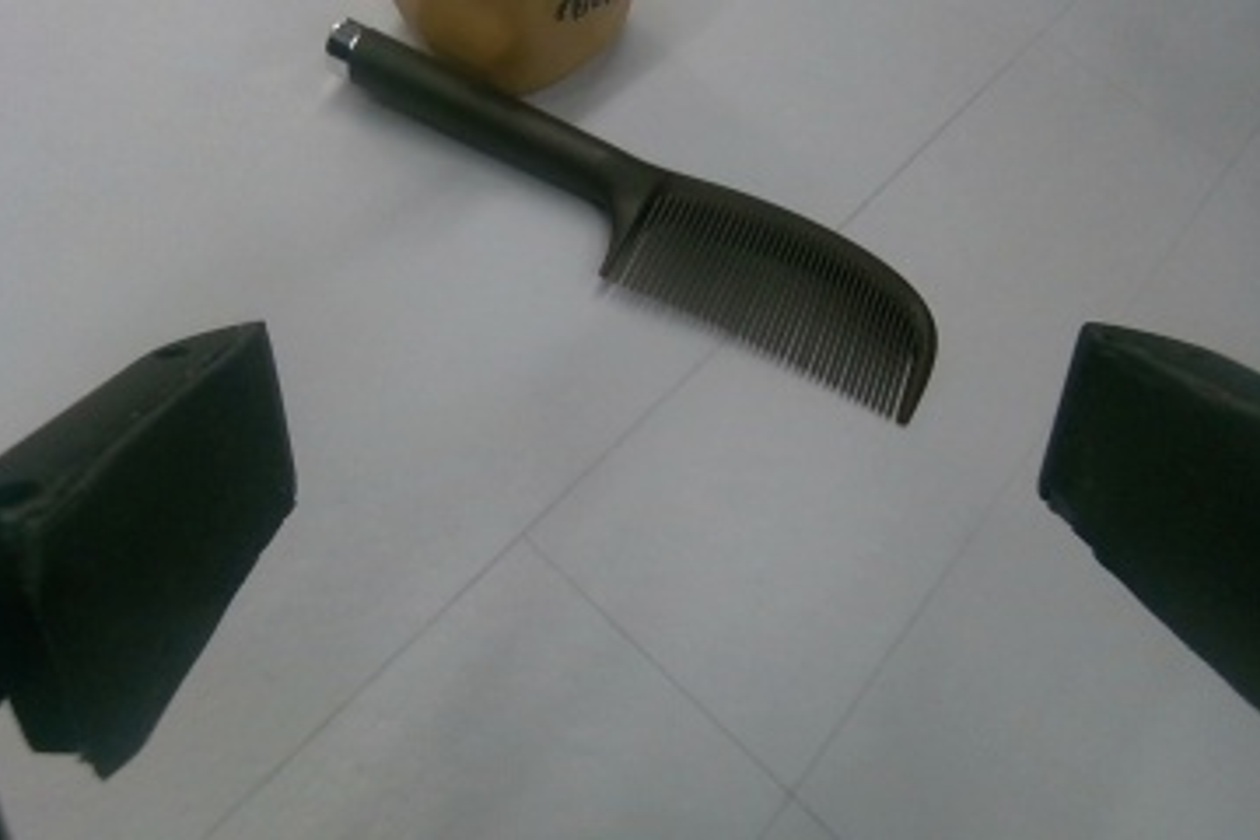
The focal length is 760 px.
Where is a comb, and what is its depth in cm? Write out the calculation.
Position in the image: (701, 218)
Edge pixels: (350, 77), (932, 360)
Span in pixels = √((932 - 350)² + (360 - 77)²) = 647 px
Physical span ≈ 20.8 cm
Depth = focal length · physical span / span in pixels = 760 · 20.8 / 647 = 24.4 cm
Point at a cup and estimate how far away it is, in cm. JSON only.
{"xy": [512, 36], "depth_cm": 23.7}
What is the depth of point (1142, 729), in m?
0.204
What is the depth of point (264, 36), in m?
0.262
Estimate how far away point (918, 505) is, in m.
0.222
